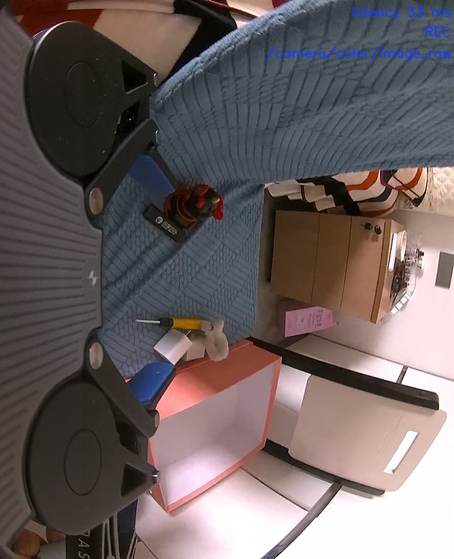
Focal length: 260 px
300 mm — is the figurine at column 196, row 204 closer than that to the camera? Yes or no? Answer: No
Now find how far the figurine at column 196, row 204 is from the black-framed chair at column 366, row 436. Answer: 601 mm
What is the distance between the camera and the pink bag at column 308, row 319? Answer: 1400 mm
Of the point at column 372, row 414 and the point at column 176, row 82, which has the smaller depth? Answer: The point at column 176, row 82
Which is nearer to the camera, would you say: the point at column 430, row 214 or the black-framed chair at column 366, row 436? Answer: The black-framed chair at column 366, row 436
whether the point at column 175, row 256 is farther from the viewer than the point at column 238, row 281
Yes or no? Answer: No
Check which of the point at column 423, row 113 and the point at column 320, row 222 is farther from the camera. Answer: The point at column 320, row 222
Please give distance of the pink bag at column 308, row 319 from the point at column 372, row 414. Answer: 950 mm
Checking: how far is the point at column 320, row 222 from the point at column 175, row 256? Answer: 800 mm
